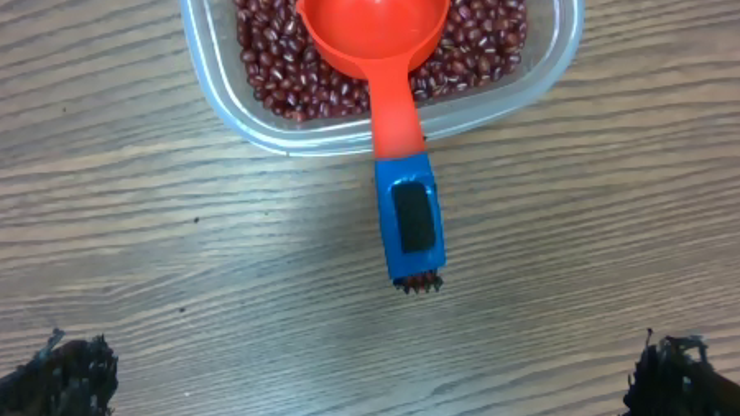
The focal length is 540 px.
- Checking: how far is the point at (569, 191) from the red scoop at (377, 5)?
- 15 cm
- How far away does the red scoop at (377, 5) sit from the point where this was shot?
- 24 cm
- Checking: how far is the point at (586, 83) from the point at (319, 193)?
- 16 cm
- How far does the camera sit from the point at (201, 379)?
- 31 cm
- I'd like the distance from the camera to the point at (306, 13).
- 23 cm
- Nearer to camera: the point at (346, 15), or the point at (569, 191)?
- the point at (346, 15)
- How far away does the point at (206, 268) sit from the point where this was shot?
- 30 cm
